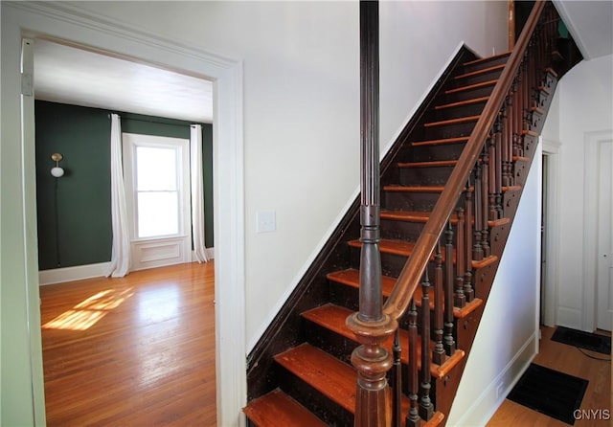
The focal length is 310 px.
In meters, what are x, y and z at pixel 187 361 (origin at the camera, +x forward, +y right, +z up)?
(2.68, -1.03, -1.28)

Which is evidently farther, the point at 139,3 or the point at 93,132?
the point at 93,132

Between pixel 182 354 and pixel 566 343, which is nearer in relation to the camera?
pixel 182 354

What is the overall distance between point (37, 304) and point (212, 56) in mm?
1369

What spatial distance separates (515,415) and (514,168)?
1.76 meters

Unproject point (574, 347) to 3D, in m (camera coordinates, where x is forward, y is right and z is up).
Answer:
(3.20, 2.76, -1.38)

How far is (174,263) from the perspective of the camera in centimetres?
600

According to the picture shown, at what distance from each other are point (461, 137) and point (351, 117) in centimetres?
104

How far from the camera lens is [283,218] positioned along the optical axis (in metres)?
1.99

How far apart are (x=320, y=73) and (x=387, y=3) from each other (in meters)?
1.23

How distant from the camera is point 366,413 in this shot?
98 cm

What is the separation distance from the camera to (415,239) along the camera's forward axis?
7.35 ft

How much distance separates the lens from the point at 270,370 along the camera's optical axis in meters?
1.90

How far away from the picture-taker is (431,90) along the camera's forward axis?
10.4ft

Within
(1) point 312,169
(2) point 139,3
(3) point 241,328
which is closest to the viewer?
(2) point 139,3

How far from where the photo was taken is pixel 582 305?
356cm

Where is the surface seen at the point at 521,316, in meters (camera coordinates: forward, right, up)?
(2.60, 1.80, -0.86)

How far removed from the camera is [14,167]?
1.15 m

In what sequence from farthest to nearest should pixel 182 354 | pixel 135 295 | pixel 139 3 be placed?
pixel 135 295 > pixel 182 354 > pixel 139 3

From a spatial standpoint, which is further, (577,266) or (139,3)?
(577,266)

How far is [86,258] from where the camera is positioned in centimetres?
505

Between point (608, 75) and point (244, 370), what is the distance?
459 centimetres

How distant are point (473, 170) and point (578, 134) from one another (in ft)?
9.33
